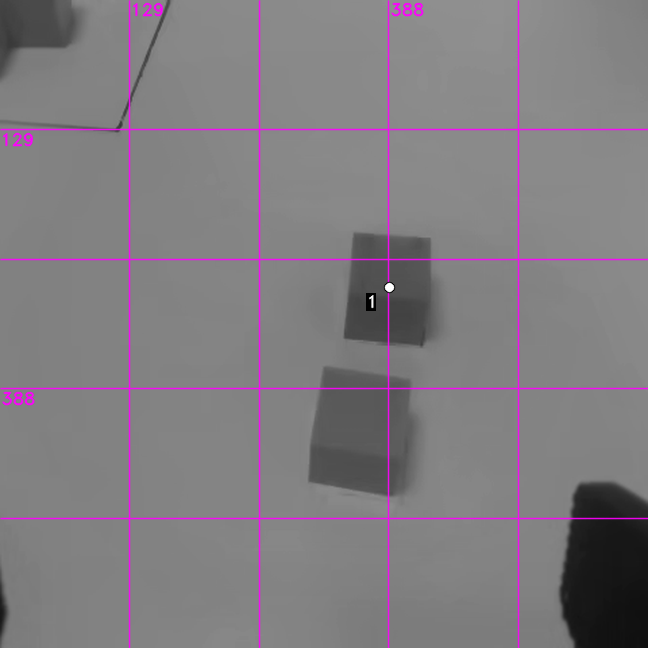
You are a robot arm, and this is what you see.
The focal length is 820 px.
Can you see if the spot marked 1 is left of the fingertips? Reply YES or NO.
NO
